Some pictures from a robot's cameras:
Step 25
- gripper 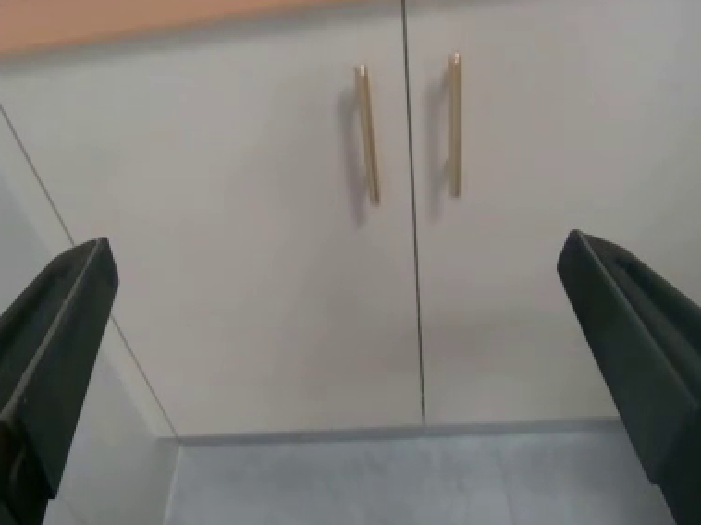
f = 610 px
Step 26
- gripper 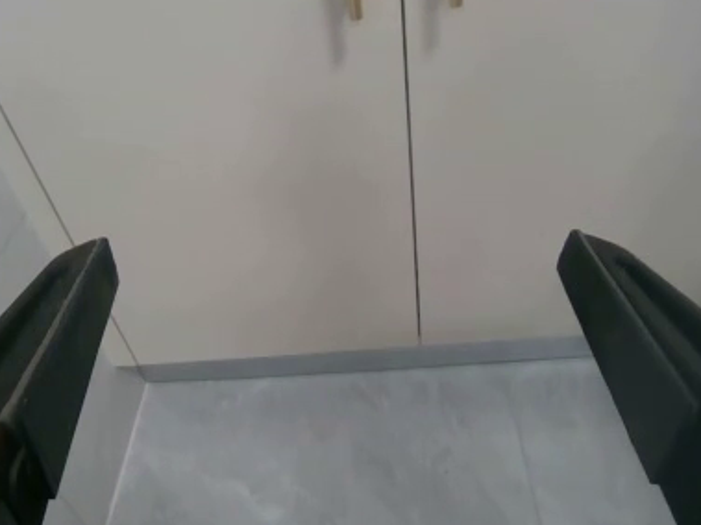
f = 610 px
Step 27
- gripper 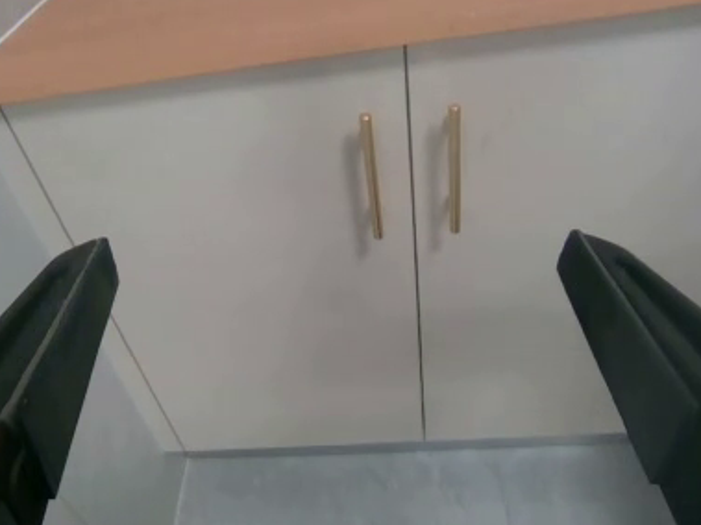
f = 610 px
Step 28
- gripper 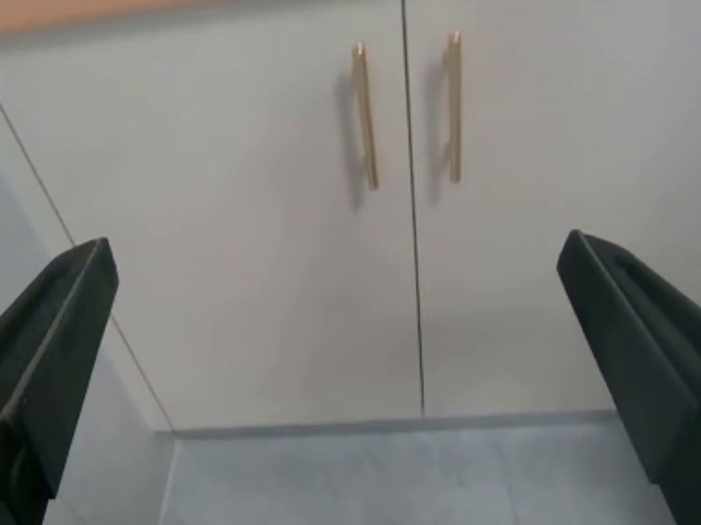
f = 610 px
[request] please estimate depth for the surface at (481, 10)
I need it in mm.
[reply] 524 mm.
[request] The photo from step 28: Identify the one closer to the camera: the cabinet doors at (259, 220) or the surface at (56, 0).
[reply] The surface at (56, 0).
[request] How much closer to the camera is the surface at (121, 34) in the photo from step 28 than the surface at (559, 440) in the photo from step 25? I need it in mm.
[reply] 488 mm.
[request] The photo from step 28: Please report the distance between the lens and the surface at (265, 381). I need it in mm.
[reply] 859 mm.
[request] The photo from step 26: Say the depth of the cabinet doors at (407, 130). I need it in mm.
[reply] 604 mm.
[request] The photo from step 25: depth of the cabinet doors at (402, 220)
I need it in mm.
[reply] 672 mm.
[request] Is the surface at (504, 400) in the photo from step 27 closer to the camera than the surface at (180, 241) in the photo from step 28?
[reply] No.
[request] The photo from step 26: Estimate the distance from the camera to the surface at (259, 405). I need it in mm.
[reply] 888 mm.
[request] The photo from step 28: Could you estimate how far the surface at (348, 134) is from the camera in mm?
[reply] 599 mm.
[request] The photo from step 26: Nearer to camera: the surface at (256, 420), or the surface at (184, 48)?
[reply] The surface at (184, 48).
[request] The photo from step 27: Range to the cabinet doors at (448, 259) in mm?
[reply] 712 mm.
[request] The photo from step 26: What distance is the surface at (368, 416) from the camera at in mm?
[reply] 861 mm.
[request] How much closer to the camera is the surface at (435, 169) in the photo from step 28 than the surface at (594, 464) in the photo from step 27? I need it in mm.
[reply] 390 mm.
